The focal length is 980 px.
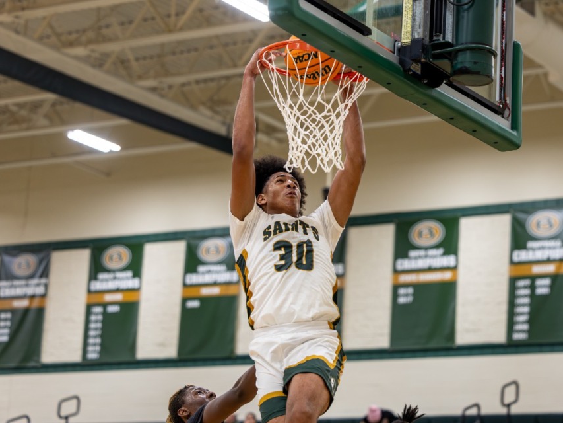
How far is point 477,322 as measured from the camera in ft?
54.6

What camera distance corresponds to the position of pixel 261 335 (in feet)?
17.2

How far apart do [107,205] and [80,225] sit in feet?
2.45

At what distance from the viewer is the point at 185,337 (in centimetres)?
1937

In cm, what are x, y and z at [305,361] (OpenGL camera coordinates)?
(12, -77, -500)

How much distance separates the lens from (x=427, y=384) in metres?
16.8

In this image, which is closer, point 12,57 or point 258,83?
point 12,57

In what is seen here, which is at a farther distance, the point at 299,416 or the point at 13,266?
the point at 13,266

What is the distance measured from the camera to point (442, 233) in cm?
1737

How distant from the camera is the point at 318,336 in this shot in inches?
202

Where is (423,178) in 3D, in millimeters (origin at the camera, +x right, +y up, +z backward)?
(2604, 612, -17950)

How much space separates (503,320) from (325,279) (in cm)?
1179

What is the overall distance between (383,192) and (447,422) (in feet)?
14.7

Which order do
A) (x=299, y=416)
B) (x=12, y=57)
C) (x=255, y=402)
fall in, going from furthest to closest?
1. (x=255, y=402)
2. (x=12, y=57)
3. (x=299, y=416)

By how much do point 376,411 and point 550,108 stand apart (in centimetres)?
630

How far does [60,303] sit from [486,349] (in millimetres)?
9340

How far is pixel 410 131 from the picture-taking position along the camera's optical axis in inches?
725

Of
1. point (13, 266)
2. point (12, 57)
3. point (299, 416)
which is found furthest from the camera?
point (13, 266)

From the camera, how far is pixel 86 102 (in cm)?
1619

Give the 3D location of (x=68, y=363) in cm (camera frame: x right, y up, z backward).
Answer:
(-442, -317, -2047)

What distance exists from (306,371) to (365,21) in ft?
6.18

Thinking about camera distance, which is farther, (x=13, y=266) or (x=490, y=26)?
(x=13, y=266)

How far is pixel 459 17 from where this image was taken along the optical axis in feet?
18.0
